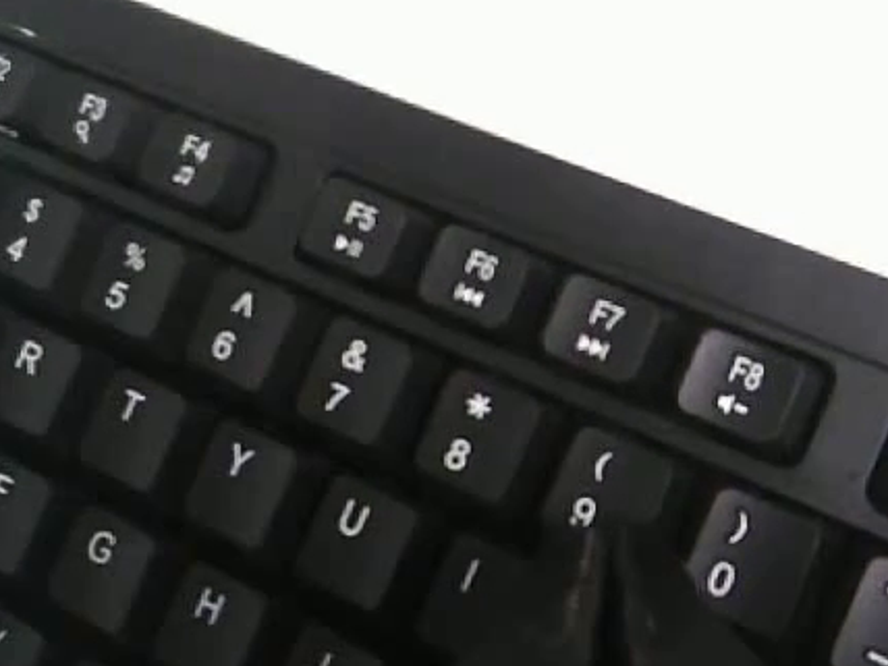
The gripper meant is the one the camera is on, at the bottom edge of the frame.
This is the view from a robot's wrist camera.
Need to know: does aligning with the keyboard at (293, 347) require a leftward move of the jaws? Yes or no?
yes

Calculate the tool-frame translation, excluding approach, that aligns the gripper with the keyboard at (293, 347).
Go 4.3 cm to the left and 2.7 cm up.

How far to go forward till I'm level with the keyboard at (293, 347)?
3.4 cm along the approach axis.

